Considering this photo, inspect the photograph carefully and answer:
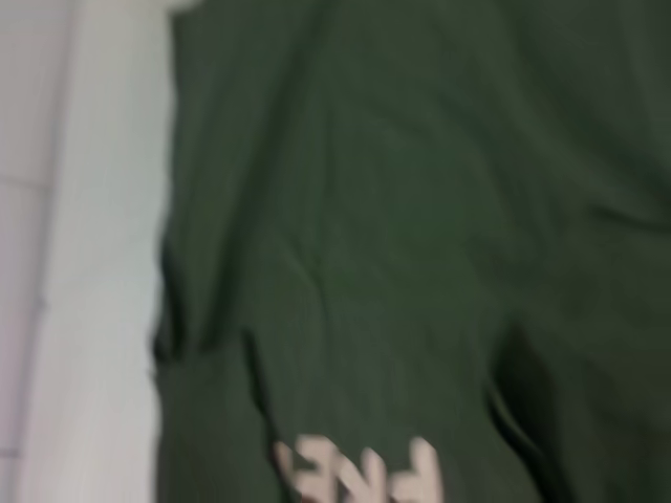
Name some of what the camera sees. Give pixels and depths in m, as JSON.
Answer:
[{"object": "lettering", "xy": [358, 473], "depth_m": 0.337}, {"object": "shirt", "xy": [397, 230], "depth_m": 0.352}]

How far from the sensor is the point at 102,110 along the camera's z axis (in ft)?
2.802

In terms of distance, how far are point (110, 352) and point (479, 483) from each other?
483 millimetres

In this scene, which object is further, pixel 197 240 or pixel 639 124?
pixel 197 240

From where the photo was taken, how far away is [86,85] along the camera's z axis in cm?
93.6

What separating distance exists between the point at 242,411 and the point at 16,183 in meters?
0.700

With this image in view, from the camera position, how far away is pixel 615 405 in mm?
237

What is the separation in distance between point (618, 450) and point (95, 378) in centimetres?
57.3

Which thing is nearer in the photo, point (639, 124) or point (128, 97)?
point (639, 124)

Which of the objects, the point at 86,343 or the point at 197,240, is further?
the point at 86,343

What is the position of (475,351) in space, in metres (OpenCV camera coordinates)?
(0.061, 0.045, 0.292)

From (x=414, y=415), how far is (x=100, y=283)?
517 millimetres

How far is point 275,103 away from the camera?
48.8 centimetres

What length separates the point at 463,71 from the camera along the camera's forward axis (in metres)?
0.338

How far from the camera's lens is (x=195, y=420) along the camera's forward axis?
45.4 cm

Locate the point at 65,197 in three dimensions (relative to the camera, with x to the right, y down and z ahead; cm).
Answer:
(-39.2, -7.9, 90.8)

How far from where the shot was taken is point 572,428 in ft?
0.810

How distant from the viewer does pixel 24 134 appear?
973mm
